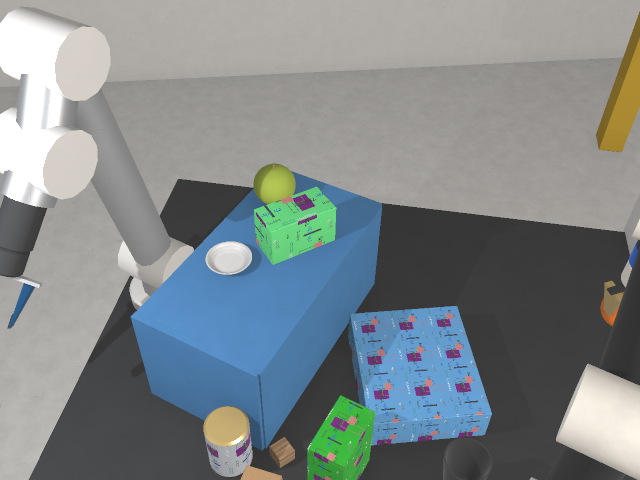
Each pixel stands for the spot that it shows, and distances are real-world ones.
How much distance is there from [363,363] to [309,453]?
0.247 metres

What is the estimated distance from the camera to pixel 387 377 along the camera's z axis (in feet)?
4.057

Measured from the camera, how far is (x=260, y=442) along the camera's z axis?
3.911 ft

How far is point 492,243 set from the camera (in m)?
1.588

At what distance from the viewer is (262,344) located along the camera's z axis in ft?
3.602

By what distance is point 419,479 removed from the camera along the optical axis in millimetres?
1175

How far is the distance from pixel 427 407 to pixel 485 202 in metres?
2.044

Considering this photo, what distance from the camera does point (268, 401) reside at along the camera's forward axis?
1136mm

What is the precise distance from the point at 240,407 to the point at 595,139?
9.418 feet

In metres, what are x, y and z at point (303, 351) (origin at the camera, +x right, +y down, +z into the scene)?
(-0.029, 0.195, 1.211)

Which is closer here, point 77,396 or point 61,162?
point 61,162

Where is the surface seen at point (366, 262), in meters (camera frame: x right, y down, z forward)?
(0.092, 0.045, 1.378)

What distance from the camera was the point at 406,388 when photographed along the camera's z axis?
4.004ft

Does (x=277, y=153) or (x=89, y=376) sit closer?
(x=89, y=376)

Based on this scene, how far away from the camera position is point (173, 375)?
3.919 feet

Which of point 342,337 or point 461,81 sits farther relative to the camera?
point 461,81

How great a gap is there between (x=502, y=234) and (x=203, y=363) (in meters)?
0.816
